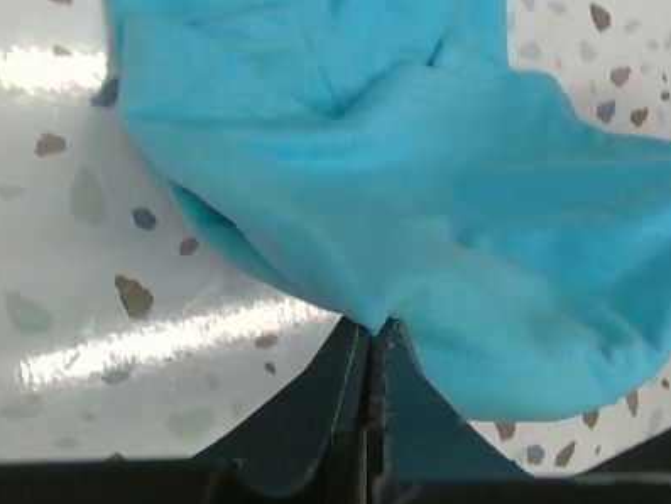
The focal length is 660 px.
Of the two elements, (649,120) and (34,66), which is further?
(649,120)

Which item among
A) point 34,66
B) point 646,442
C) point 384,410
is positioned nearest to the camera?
point 384,410

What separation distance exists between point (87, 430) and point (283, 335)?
84 millimetres

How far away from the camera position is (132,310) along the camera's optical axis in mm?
267

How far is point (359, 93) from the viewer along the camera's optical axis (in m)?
0.288

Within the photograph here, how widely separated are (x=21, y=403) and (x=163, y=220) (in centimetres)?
8.2

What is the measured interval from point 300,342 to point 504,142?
0.434 feet

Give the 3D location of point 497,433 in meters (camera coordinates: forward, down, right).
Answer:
(0.362, 0.101, 0.090)

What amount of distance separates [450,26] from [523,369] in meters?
0.200

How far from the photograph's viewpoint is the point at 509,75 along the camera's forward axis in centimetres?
32.5

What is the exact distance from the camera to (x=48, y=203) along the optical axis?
25.0 centimetres

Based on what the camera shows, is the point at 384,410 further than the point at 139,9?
No

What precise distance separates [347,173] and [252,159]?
0.043m

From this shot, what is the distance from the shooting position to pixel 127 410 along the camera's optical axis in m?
0.269

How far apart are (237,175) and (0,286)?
0.310 ft

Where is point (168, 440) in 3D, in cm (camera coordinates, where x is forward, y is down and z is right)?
(27.7, 7.5, -6.6)

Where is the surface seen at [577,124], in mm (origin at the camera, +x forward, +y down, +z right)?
(322, -65, 123)

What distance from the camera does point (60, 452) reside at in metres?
0.259

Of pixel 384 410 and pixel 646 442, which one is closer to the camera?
pixel 384 410

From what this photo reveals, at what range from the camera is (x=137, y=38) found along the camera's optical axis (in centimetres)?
24.5

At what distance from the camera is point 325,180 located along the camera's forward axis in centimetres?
25.6

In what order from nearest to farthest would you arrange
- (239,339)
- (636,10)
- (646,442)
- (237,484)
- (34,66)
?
(237,484)
(34,66)
(239,339)
(636,10)
(646,442)

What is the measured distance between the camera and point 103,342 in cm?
26.3
